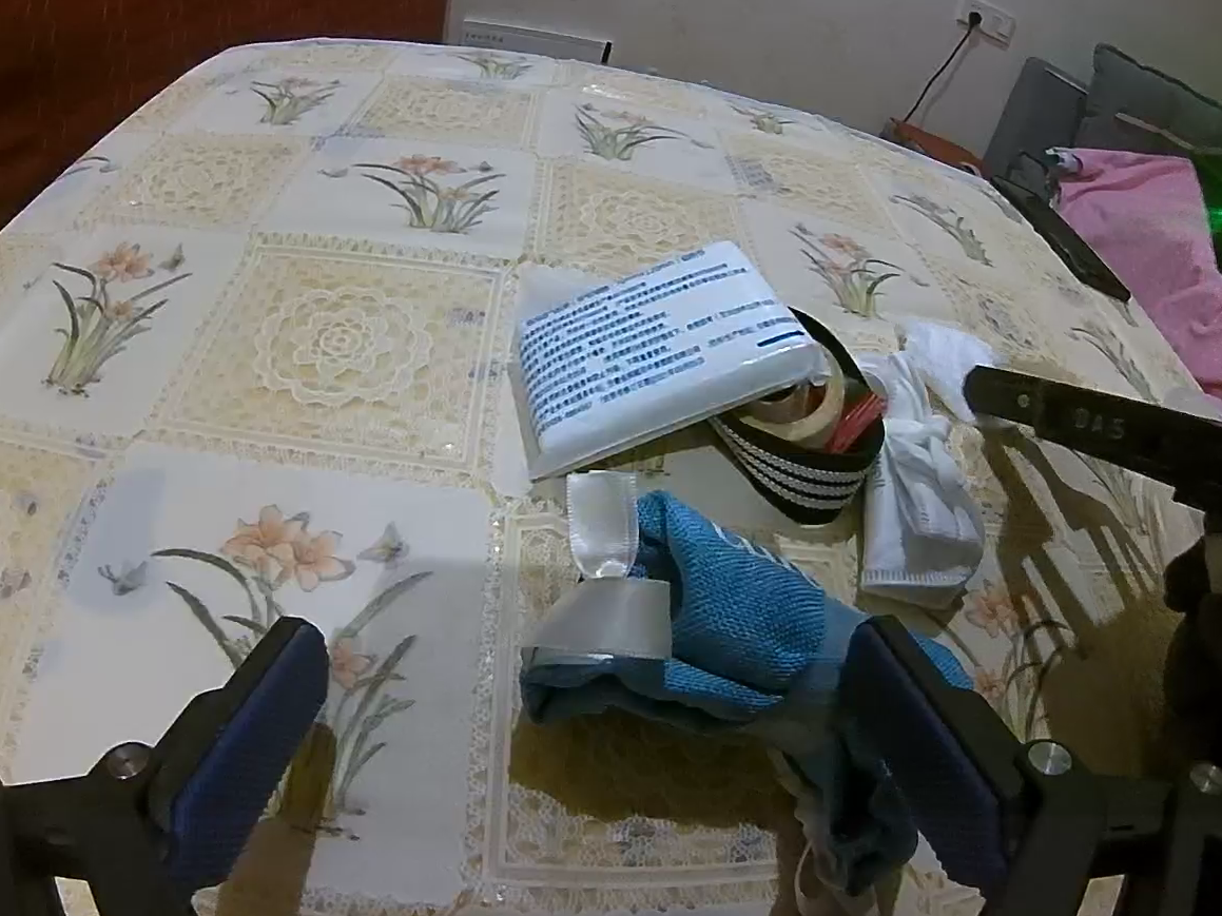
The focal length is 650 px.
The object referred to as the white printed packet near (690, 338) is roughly 3 inches long.
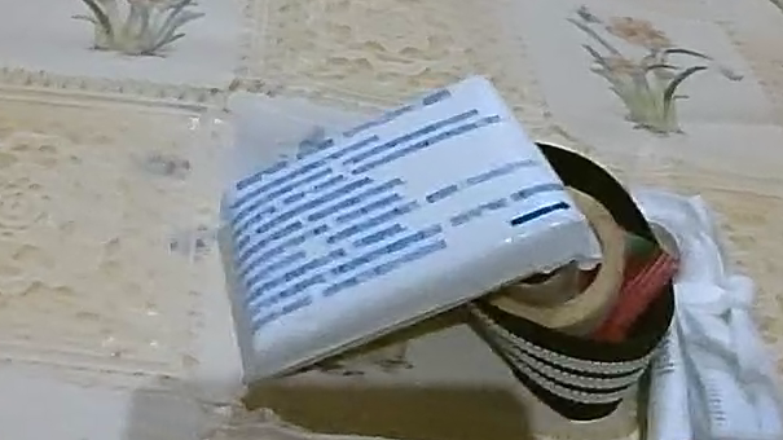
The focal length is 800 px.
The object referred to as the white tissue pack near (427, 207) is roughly 3 inches long.
